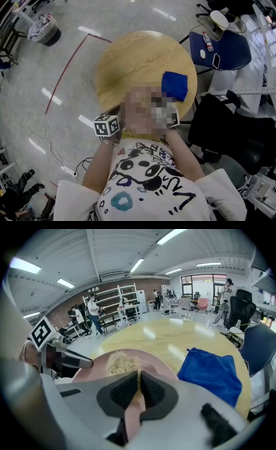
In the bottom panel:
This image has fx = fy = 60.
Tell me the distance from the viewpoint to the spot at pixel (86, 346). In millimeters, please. approx. 2072 millimeters
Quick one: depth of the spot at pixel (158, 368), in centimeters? approx. 13.6 centimeters
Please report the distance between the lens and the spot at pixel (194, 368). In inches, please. approx. 4.5 inches
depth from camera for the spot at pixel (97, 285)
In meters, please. approx. 2.861 meters
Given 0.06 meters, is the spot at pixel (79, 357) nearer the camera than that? no
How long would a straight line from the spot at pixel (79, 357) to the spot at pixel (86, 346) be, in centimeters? approx. 269.2 centimeters
